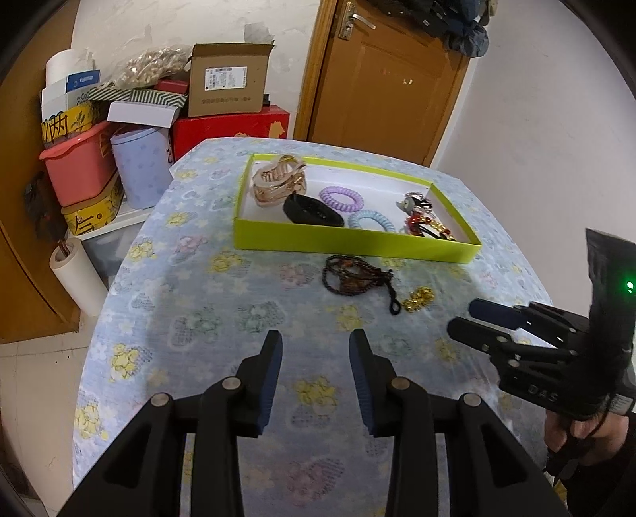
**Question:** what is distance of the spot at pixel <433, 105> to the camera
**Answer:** 98.5 cm.

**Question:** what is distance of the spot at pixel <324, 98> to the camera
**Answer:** 80.4 cm.

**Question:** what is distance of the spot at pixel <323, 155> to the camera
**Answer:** 40.1 cm.

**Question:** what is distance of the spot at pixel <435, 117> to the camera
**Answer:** 105.6 cm.

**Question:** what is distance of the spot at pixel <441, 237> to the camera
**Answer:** 28.1 cm.

